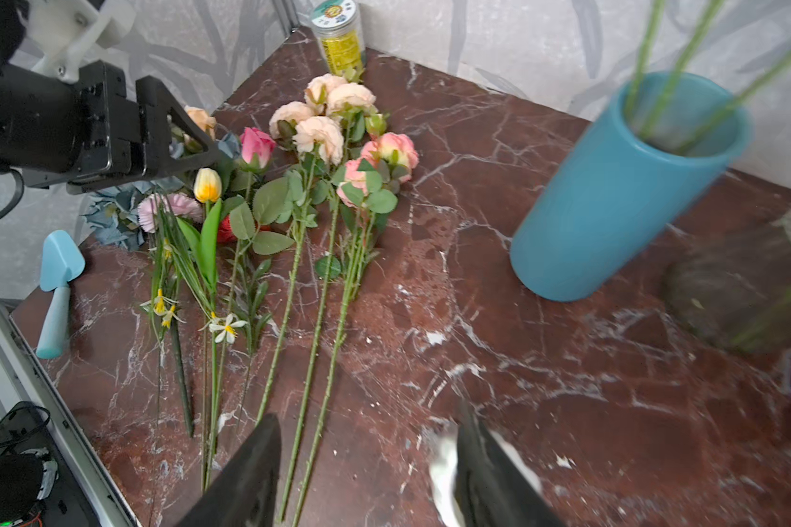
[request] Suppose the picture is rotated 270 degrees counterclockwise. Is the blue vase then in the top or bottom half?
[reply] bottom
[request] After a vertical flip of this frame, where would the blue vase appear: left or right?
[reply] right
